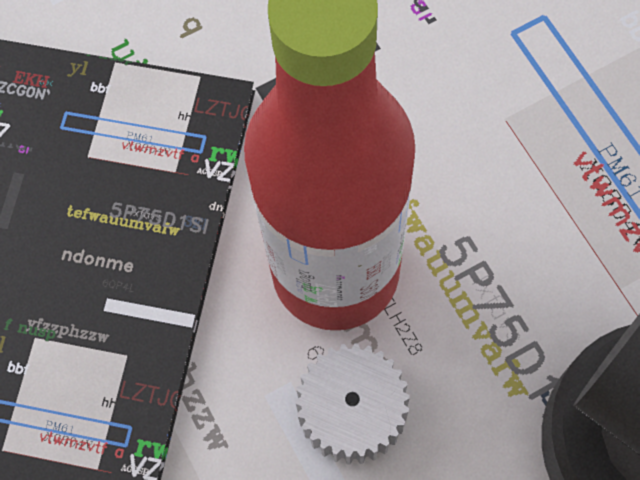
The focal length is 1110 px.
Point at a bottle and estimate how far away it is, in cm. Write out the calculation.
Location: (330, 165)
Edges: (246, 165), (413, 165)
Apparent size = 413 - 246 = 167 px
Actual size ~ 5.7 cm
Distance from the camera = focal length * actual size / apparent size = 1110 * 5.7 / 167 = 37.9 cm
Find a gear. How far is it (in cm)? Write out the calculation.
Location: (344, 388)
Edges: (347, 463), (356, 344)
Apparent size = sqrt((356 - 347)**2 + (463 - 344)**2) = 119 px
Actual size ~ 5.1 cm
Distance from the camera = focal length * actual size / apparent size = 1110 * 5.1 / 119 = 47.6 cm
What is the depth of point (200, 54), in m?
0.558
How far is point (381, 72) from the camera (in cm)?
55.1
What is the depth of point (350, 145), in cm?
34.9
